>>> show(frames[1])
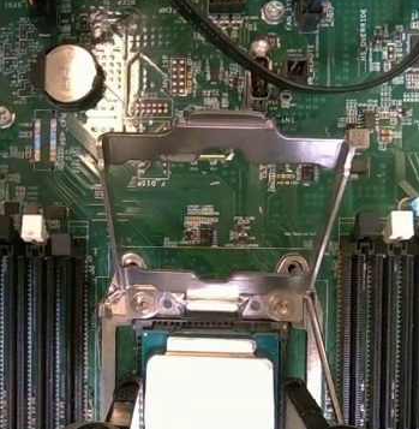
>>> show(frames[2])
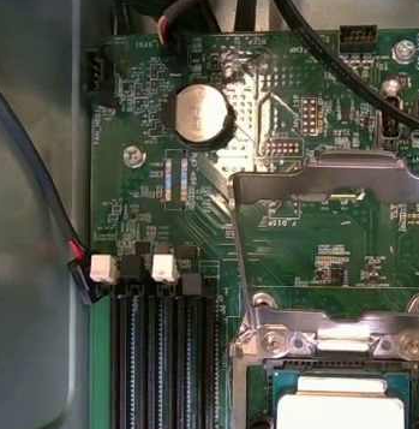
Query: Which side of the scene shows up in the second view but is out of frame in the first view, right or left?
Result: left
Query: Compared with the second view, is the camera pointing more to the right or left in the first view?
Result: right
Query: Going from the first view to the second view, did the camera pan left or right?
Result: left
